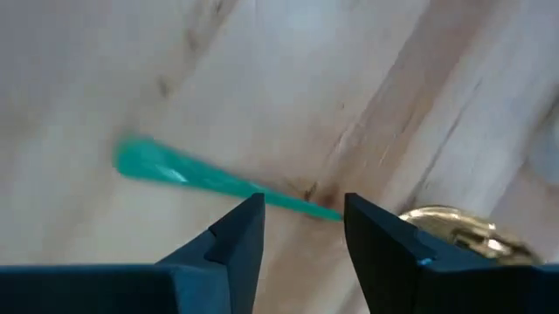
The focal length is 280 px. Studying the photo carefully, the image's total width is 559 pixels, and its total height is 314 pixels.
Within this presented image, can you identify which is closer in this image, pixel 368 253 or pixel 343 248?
pixel 368 253

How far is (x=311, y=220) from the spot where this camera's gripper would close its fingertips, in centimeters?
3.6

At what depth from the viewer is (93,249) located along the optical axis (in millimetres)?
137

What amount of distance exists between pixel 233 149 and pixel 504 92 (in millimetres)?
141

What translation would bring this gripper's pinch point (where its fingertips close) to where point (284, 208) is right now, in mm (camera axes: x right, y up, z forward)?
(-8, -7, 32)

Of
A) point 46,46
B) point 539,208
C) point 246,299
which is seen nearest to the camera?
point 246,299

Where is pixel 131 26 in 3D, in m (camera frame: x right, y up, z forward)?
(-0.069, 0.061, 0.131)

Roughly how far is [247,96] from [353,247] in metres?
0.083

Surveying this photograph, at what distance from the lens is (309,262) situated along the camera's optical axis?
0.144m

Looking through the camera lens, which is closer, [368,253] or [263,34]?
[368,253]

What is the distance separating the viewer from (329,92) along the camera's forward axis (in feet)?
0.455

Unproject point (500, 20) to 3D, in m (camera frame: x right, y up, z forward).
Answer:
(0.111, 0.069, 0.141)

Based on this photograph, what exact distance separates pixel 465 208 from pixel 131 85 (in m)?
0.179

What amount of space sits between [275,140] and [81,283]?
0.358 ft

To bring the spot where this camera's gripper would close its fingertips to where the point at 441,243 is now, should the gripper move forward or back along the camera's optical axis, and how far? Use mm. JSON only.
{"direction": "back", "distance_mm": 42}

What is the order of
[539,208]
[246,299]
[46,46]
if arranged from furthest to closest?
[539,208] > [46,46] > [246,299]

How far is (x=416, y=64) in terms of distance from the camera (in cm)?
14.0

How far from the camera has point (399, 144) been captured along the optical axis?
142 mm

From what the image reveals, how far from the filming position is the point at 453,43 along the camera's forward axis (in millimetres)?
141

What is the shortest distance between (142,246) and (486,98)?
189 millimetres

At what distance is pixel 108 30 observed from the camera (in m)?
0.130

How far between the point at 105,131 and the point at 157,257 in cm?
6.6

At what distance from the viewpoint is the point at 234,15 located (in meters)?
0.133

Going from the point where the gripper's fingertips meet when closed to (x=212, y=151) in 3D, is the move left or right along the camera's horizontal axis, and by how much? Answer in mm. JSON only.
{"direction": "left", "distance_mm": 43}

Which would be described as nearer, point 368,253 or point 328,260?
point 368,253

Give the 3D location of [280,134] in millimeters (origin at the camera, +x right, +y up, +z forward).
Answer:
(1, 11, 139)

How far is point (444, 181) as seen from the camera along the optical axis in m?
0.145
